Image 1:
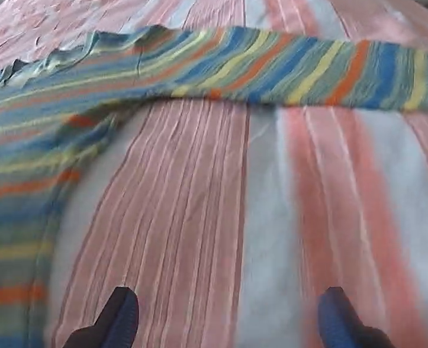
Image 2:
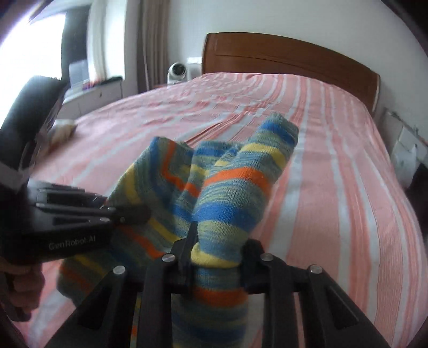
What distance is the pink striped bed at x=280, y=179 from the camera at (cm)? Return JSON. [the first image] {"answer_cm": 20.1}
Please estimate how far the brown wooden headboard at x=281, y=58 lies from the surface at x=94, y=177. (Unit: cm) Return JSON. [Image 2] {"answer_cm": 153.8}
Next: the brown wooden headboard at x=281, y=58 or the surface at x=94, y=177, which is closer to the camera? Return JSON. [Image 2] {"answer": "surface at x=94, y=177"}
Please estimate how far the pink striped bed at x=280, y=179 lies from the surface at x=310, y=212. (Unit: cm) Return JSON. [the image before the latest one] {"answer_cm": 2.9}
